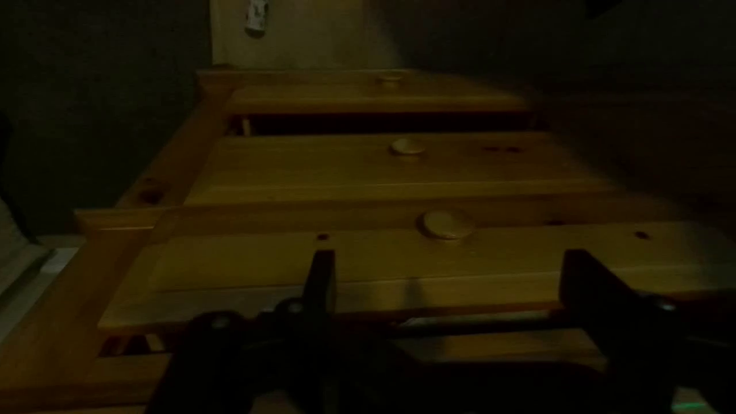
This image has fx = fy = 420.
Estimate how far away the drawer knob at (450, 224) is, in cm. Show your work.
Real size: about 4.6 cm
Opposite edges: (422, 224), (474, 224)
Apparent size = 474 - 422 = 52 px
Depth = focal length * real size / apparent size = 420 * 4.6 / 52 = 37.2 cm
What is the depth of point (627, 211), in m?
0.43
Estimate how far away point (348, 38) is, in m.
0.86
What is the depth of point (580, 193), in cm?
46.8
